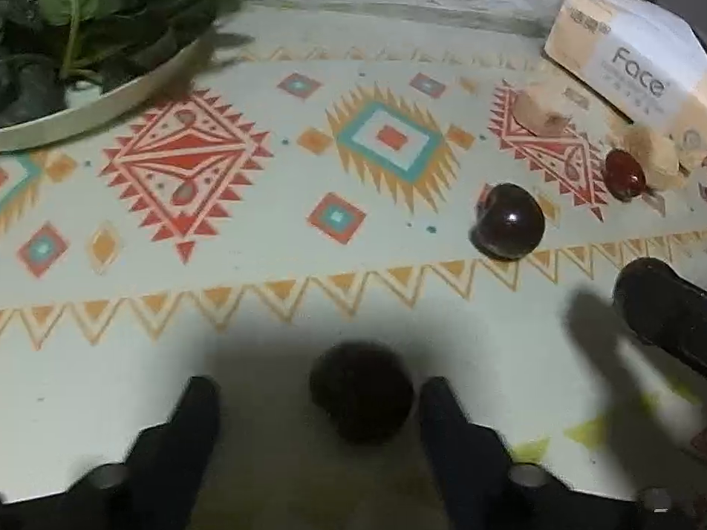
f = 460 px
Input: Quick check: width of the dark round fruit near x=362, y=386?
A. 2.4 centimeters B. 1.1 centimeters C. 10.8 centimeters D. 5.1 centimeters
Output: A
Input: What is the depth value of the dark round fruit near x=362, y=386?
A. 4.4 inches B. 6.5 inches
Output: A
